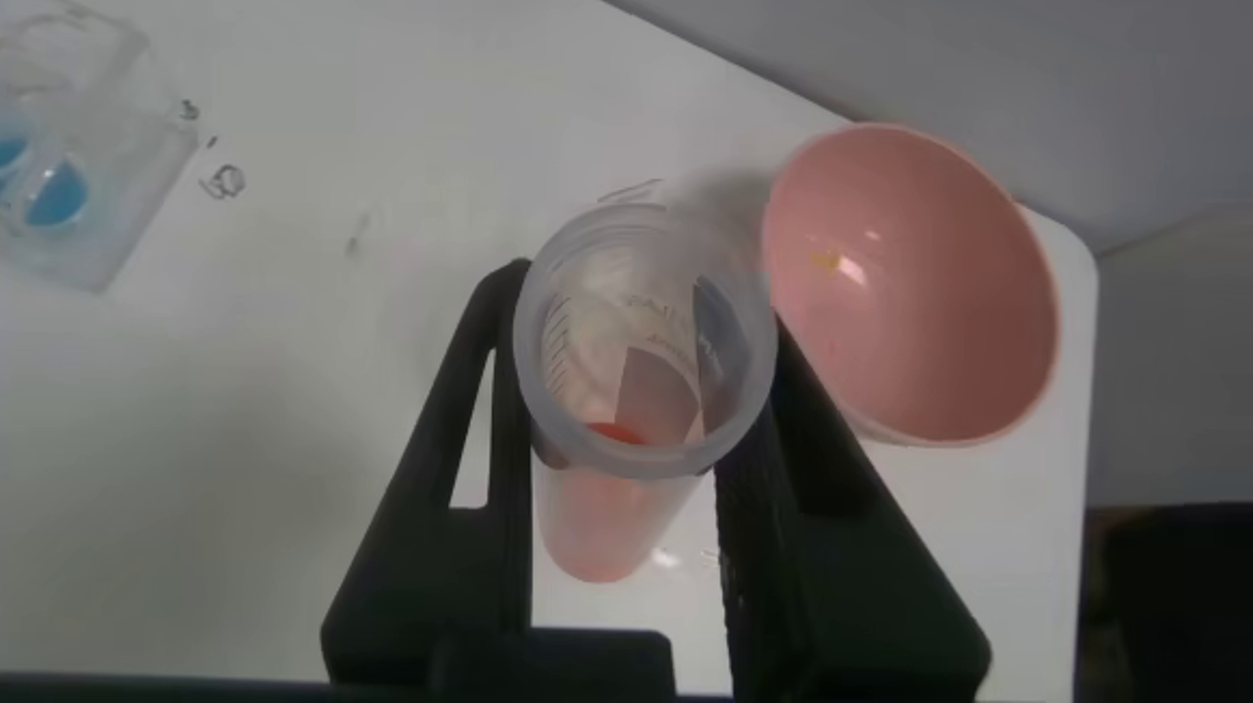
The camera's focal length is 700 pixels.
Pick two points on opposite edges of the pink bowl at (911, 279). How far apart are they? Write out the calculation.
Real size ~ 14.7 cm
Opposite edges: (818, 138), (1006, 428)
Apparent size = sqrt((1006 - 818)**2 + (428 - 138)**2) = 346 px
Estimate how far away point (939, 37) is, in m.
0.347
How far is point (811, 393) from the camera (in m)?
0.088
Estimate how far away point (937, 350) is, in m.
0.346
